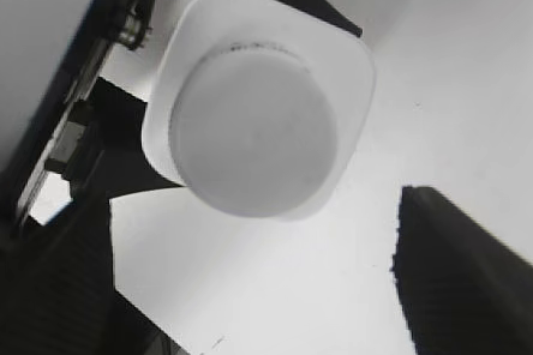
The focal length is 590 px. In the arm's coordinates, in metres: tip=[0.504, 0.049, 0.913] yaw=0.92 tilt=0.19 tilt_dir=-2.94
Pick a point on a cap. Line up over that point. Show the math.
Cap: at (252, 131)
Spot straight below the gripper: (267, 186)
Offset right in the picture: about -0.004 m
Offset up in the picture: about 0.012 m
Picture right, in the arm's axes = (cos(yaw), sin(yaw)) = (cos(0.92), sin(0.92)) = (0.606, 0.796)
Picture up, in the arm's axes = (-sin(yaw), cos(yaw)) = (-0.796, 0.606)
Move = offset right * picture right + offset up * picture up = -0.004 * (0.606, 0.796) + 0.012 * (-0.796, 0.606) = (-0.012, 0.004) m
Target = tip + move = (0.504, 0.049) + (-0.012, 0.004) = (0.492, 0.053) m
Distance to move = sqrt((-0.012)^2 + 0.004^2) = 0.013 m
Lined up before the move (within 0.02 m)? 0.013 < 0.02, so yes
